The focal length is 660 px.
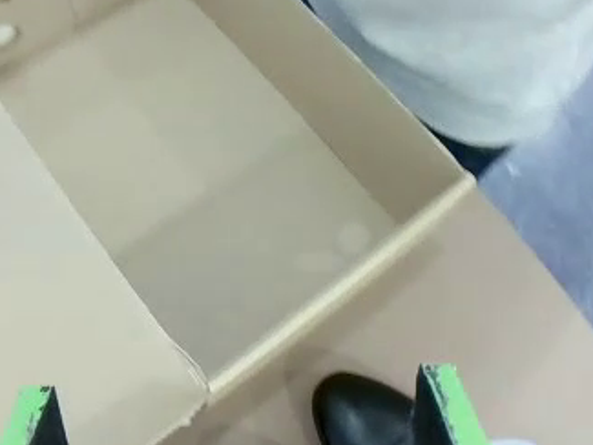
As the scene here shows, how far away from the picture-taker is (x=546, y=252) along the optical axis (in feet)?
5.06

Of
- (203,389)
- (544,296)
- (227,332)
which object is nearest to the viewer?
(203,389)

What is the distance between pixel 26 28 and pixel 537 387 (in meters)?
0.50

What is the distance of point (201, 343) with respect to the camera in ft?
1.52

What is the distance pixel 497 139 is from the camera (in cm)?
67.5

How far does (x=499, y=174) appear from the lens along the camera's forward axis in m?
1.59

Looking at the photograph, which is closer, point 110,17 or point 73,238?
point 73,238

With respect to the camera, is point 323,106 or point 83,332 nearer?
point 83,332

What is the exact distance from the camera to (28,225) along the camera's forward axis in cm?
36.2

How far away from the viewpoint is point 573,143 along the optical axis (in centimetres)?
166.7

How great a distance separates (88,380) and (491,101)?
44.6 centimetres

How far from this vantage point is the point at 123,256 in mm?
476

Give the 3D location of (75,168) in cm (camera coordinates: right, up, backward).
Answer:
(-17.1, 4.1, -49.3)

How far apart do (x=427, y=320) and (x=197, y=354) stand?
0.18 metres

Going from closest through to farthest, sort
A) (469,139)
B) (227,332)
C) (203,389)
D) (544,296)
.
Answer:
(203,389) < (227,332) < (544,296) < (469,139)

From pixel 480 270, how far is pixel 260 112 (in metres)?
0.22

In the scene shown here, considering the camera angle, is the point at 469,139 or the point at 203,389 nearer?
the point at 203,389

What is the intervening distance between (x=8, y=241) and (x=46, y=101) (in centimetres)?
18.4

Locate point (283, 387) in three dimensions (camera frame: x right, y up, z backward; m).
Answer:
(-0.007, -0.118, -0.464)

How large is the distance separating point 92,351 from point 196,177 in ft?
0.65

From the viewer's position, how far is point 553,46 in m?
0.53

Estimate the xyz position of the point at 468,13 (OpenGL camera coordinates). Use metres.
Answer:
(0.149, 0.172, -0.527)

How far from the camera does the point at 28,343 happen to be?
1.179 ft
